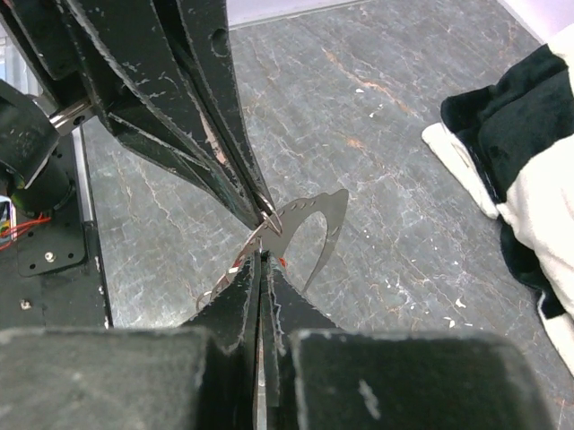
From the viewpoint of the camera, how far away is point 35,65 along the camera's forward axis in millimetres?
130

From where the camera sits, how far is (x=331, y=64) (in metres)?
0.578

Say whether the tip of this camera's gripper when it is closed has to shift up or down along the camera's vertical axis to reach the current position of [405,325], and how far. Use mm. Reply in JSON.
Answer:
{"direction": "down", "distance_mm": 96}

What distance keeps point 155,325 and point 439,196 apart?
14.08 inches

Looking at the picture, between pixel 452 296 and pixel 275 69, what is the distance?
15.16 inches

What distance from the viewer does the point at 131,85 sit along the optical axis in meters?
0.117

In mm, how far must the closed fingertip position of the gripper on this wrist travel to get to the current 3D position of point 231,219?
304

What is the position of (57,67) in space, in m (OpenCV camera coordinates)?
(-0.074, -0.048, 0.121)

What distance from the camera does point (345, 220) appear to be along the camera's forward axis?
1.498 ft

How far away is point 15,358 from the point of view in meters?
0.030

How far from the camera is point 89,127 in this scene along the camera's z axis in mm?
497

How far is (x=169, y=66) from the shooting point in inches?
4.77

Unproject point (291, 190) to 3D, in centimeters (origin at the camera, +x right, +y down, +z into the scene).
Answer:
(0.5, -3.0, 47.1)

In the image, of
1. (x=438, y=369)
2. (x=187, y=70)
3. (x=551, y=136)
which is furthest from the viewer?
(x=551, y=136)

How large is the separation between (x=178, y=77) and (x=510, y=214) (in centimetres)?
41.8

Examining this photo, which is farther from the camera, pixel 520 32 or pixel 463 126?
pixel 520 32

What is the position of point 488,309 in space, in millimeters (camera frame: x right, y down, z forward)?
(211, 100, 418)

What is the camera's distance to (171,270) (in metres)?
0.413

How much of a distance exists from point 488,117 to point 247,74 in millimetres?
322

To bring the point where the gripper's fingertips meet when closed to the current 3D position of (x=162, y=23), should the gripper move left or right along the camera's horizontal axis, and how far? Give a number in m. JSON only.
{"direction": "left", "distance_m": 0.029}

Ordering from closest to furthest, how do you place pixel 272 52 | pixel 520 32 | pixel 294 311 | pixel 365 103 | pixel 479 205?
pixel 294 311 → pixel 479 205 → pixel 365 103 → pixel 272 52 → pixel 520 32

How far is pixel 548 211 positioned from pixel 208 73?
37.0 cm

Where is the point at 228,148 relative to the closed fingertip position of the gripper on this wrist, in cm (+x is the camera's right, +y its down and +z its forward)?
(-1.3, -4.3, 0.1)

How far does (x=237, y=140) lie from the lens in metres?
0.150

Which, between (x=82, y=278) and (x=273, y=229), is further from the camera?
(x=82, y=278)

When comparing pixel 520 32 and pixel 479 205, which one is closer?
pixel 479 205

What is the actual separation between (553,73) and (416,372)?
516mm
